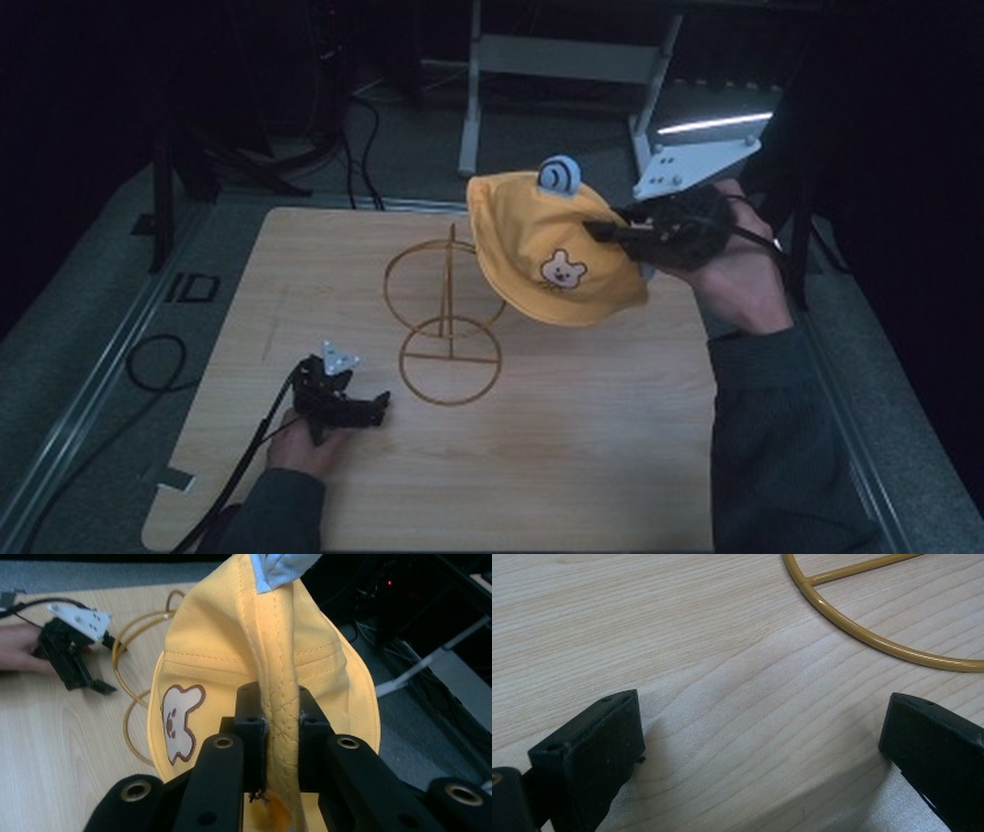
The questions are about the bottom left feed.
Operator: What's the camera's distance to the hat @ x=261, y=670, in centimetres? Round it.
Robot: Relative to the camera, the hat @ x=261, y=670 sits at a depth of 9 centimetres.
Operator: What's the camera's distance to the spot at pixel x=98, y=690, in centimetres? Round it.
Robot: Relative to the camera, the spot at pixel x=98, y=690 sits at a depth of 41 centimetres.
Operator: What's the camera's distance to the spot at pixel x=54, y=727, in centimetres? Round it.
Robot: Relative to the camera, the spot at pixel x=54, y=727 sits at a depth of 38 centimetres.
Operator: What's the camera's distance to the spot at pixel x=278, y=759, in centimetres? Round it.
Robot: Relative to the camera, the spot at pixel x=278, y=759 sits at a depth of 8 centimetres.
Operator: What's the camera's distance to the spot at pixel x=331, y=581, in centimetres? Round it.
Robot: Relative to the camera, the spot at pixel x=331, y=581 sits at a depth of 144 centimetres.
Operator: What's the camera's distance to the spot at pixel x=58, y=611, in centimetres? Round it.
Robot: Relative to the camera, the spot at pixel x=58, y=611 sits at a depth of 32 centimetres.
